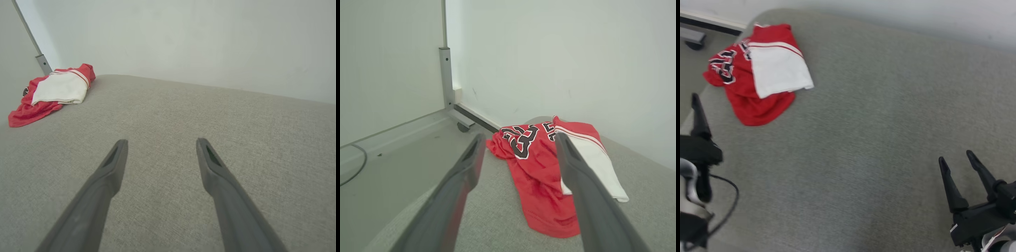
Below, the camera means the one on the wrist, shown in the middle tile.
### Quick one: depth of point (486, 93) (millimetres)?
Approximately 834 mm

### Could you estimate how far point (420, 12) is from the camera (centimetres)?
Approximately 62.7 cm

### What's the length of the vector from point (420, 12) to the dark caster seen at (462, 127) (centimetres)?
Approximately 49.5 cm

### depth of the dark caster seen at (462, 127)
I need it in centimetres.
Approximately 87.4 cm

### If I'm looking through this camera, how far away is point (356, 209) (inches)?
Approximately 19.8 in

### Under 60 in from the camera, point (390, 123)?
Yes

